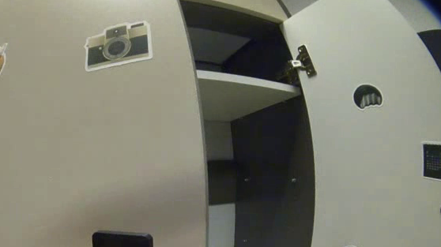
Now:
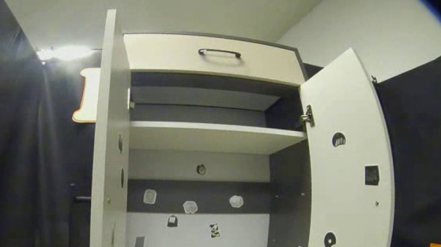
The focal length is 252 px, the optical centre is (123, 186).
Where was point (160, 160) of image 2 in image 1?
hidden
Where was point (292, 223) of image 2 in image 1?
[272, 220]
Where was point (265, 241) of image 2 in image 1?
[231, 240]
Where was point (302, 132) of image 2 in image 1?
[292, 85]
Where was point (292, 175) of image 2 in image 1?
[273, 150]
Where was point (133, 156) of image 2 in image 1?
hidden
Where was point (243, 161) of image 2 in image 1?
hidden
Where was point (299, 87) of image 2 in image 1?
[282, 23]
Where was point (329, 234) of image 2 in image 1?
out of view
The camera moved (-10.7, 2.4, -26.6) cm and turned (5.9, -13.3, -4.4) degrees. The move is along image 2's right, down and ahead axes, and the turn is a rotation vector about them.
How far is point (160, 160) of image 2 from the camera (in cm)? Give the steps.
Match in image 1: hidden, so can't triangulate
Estimated depth ≈ 84.1 cm
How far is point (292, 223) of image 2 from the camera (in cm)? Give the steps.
Match in image 1: (272, 220)
Lens distortion: too large to triangulate
Estimated depth ≈ 61.2 cm
